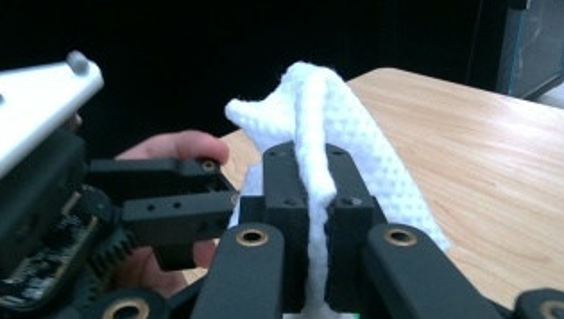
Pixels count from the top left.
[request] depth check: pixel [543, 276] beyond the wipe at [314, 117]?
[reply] yep
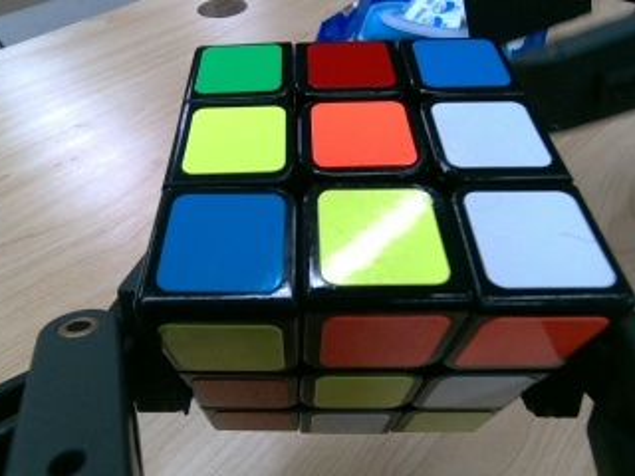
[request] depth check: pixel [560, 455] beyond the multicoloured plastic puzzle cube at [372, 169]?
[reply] yep
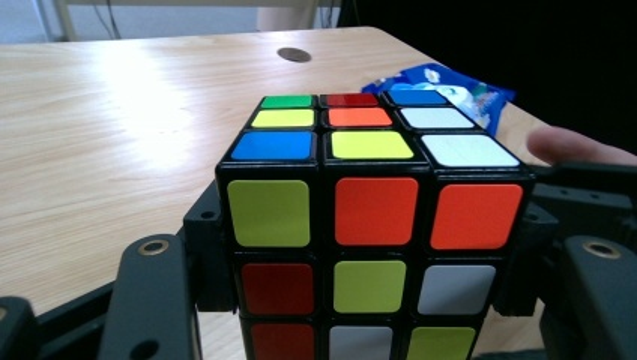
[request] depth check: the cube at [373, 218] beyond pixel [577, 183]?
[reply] nope
